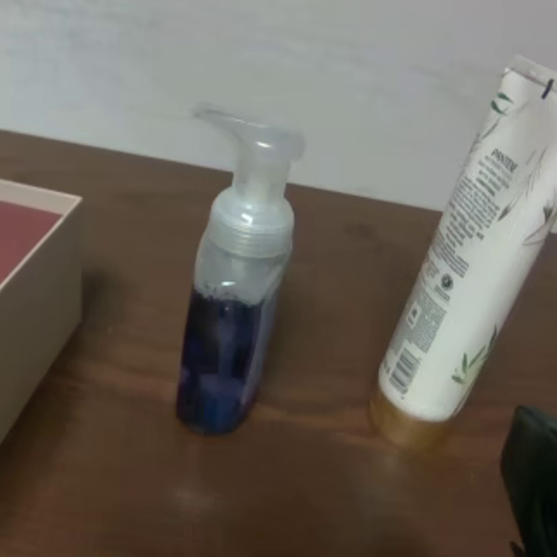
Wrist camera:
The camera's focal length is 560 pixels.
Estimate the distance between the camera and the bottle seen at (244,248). The depth is 259 millimeters.
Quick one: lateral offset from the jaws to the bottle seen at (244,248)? 7 millimeters right, roughly.
